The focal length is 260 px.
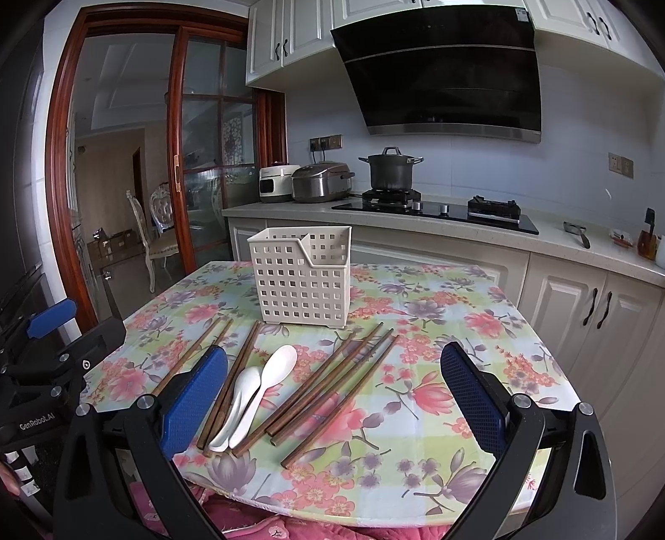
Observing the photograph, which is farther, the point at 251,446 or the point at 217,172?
the point at 217,172

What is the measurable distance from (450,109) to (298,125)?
3.589ft

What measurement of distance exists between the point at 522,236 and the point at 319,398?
2.278ft

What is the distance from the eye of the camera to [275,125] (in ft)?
5.560

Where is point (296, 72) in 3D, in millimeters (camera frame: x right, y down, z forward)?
(-223, -1198, 1234)

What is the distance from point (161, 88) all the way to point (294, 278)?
16.162 ft

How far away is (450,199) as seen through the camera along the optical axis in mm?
1232

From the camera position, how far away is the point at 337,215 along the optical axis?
0.973m

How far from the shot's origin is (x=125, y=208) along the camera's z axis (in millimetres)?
4254

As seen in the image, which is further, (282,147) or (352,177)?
(282,147)

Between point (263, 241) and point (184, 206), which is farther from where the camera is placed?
point (184, 206)

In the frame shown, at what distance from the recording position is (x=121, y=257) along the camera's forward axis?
149.58 inches

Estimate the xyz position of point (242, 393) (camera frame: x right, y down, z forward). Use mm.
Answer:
(-105, 142, 265)

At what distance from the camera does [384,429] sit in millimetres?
229

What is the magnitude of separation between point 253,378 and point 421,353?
230 mm

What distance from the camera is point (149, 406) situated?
5.8 cm

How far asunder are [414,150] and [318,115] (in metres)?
0.718

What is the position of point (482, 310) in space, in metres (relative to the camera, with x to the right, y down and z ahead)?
(0.286, 0.076, 0.435)

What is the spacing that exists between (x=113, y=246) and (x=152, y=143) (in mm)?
2318

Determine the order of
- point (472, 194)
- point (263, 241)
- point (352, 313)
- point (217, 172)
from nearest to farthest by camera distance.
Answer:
point (263, 241) → point (352, 313) → point (472, 194) → point (217, 172)

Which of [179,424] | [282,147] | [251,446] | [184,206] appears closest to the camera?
[179,424]

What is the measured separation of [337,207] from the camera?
108.2cm

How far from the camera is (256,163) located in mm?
1756
